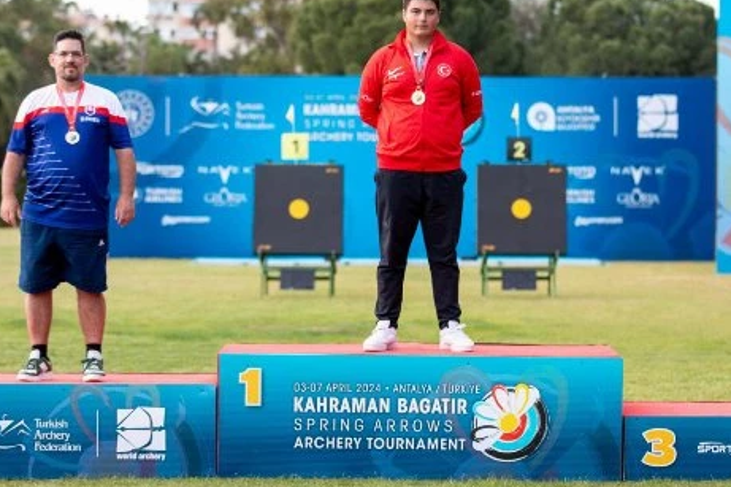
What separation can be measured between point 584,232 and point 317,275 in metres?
7.25

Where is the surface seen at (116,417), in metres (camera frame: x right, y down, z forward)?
(-0.88, 0.61, 6.25)

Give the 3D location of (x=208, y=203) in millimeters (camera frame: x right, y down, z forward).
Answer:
(-2302, -582, 25914)

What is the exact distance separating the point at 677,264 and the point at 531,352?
19.3 m

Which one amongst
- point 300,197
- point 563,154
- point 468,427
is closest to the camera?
point 468,427

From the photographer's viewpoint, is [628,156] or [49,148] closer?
[49,148]

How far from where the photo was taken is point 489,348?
6.47 metres

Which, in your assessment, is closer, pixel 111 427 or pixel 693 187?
pixel 111 427

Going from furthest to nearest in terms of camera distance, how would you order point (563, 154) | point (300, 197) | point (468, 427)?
point (563, 154) > point (300, 197) > point (468, 427)

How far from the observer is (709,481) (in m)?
6.23

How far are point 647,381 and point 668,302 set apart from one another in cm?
723

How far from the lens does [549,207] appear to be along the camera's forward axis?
19.5 metres

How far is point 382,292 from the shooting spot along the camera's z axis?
677 cm

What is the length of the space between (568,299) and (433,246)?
10502mm

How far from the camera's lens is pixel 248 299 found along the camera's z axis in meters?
16.7

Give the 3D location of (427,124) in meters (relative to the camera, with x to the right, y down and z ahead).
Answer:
(0.23, -0.45, 6.60)

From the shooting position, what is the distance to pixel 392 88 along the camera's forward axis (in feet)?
21.8

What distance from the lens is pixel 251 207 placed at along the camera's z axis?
85.3 ft

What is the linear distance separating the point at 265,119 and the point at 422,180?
19.3m

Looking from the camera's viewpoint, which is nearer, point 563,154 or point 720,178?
point 720,178

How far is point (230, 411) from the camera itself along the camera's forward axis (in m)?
6.25

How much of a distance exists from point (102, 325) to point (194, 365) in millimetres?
3358

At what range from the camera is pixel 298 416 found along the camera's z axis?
20.5 ft
